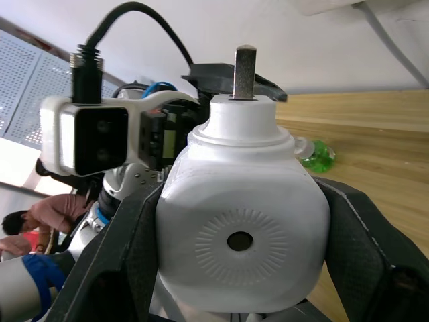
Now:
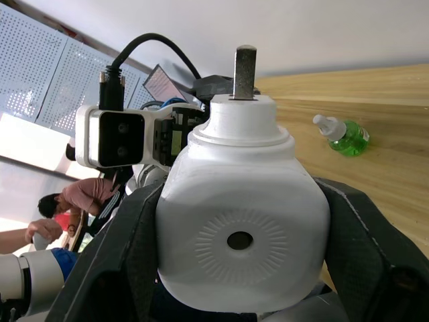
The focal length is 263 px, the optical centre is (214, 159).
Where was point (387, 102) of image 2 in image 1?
[349, 124]
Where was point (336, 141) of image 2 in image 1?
[307, 159]
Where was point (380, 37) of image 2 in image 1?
[341, 67]
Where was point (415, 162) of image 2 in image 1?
[374, 178]
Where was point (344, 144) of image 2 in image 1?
[313, 162]
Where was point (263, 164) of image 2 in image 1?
moved
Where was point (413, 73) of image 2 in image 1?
[370, 99]
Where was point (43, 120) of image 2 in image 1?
[13, 134]
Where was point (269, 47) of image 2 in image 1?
hidden
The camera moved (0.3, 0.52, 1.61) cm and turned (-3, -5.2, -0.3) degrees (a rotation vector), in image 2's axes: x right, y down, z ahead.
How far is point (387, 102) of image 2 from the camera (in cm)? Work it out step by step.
Same point in image 1: (349, 124)
Lens distortion: small
With the camera's turn undone = (349, 124) rotated by (3, 5.2, 0.3) degrees = (382, 108)
Disparity in y = 108 - 102 = 6 px, too small to triangulate
Depth: about 33.7 cm
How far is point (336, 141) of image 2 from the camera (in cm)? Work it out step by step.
Same point in image 1: (307, 159)
Lens distortion: small
With the camera's turn undone = (307, 159) rotated by (3, 5.2, 0.3) degrees = (335, 146)
Disparity in y = 146 - 141 = 5 px, too small to triangulate
Depth: about 34.4 cm
